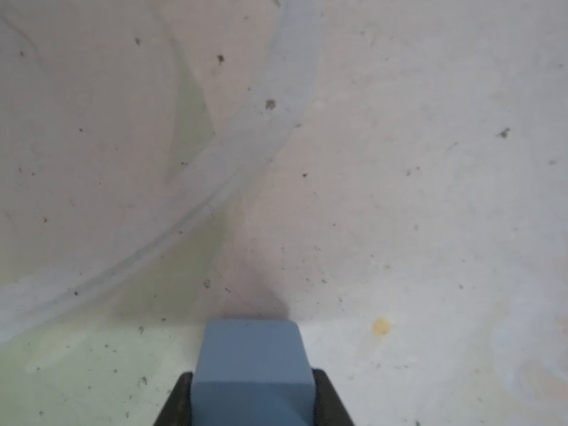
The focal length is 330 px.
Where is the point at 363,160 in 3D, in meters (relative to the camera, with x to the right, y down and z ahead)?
(0.024, -0.016, 0.106)

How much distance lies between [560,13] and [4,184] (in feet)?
0.578

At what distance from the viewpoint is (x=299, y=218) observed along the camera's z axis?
108 millimetres

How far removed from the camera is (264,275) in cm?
11.1

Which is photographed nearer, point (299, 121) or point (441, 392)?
point (299, 121)

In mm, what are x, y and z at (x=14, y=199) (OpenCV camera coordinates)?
(-87, -4, 99)

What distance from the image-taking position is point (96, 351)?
11.1cm

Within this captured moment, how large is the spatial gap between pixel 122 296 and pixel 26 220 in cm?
3.8

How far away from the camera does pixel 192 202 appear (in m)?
0.104

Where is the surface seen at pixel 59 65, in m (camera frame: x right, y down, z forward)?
(-0.068, -0.042, 0.093)

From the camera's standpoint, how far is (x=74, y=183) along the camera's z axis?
0.100 metres

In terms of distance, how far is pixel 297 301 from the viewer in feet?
0.373

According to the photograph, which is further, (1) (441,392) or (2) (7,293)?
(1) (441,392)

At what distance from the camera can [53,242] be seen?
10.3cm

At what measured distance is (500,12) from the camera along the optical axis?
10.2 cm

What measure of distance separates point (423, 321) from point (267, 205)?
65mm

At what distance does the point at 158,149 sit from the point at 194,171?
13mm

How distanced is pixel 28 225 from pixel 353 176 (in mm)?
106

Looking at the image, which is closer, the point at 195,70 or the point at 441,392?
the point at 195,70

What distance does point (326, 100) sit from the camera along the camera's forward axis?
0.335ft

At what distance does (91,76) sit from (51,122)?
0.018 m
